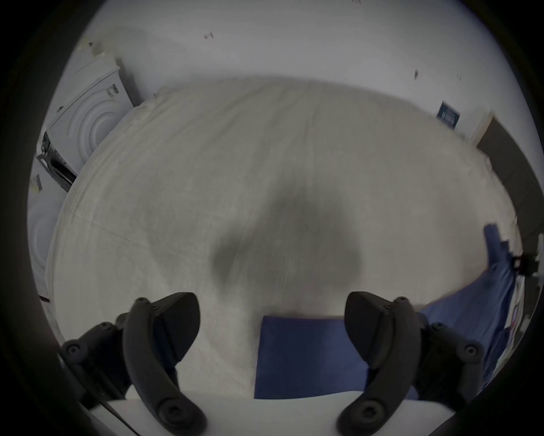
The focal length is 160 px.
The spot at x=193, y=315 and the spot at x=277, y=233: which is further from the camera?
Answer:
The spot at x=277, y=233.
The spot at x=258, y=188 and the spot at x=276, y=114: which is further from the camera?
Answer:
The spot at x=276, y=114.
The spot at x=234, y=325 and the spot at x=386, y=107: which is further from the camera?
Answer:
The spot at x=386, y=107.
How far away does the spot at x=245, y=329 sit from the point where this was shot in centimetres? Round it. Say it as you would aloud.
Answer:
Twelve centimetres.
